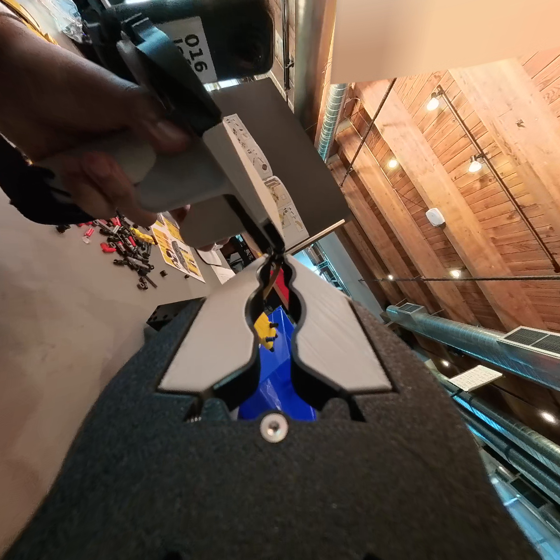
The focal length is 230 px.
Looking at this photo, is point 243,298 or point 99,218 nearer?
point 243,298

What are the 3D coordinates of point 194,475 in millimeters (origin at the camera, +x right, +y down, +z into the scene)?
(-16, 37, 45)

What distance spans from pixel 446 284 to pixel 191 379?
17.409 ft

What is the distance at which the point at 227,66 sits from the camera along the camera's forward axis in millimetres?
177

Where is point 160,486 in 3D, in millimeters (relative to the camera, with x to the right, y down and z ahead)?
(-22, 38, 44)

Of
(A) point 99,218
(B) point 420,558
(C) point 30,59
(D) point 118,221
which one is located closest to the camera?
(B) point 420,558

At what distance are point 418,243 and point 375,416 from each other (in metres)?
5.13

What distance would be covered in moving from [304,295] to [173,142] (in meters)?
0.10

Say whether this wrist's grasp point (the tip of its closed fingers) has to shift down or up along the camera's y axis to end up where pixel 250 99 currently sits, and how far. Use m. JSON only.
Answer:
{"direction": "up", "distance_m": 0.459}

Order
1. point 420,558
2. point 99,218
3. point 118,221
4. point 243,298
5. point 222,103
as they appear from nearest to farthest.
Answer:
point 420,558 < point 243,298 < point 99,218 < point 118,221 < point 222,103

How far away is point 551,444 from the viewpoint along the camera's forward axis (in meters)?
3.61

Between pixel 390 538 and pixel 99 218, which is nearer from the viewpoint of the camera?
pixel 390 538

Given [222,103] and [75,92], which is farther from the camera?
[222,103]

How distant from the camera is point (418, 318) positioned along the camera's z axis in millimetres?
4678

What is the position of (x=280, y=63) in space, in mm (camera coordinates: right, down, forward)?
(9, -4534, 4919)

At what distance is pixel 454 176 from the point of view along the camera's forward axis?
3140mm

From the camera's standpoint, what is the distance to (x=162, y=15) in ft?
0.47

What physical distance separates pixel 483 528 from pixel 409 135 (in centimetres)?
416.3

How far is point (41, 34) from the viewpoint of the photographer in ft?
1.24

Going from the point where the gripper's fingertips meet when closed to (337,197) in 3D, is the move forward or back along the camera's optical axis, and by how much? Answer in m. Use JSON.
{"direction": "forward", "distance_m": 0.498}

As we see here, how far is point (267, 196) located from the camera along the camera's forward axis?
12.3 cm

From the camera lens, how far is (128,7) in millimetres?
146

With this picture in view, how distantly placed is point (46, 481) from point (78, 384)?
5.3cm

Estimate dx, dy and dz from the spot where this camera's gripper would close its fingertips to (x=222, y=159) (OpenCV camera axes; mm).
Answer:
(-27, -43, -41)

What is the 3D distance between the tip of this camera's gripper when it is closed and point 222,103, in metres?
0.63

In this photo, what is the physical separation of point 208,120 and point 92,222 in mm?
230

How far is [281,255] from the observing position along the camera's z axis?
131mm
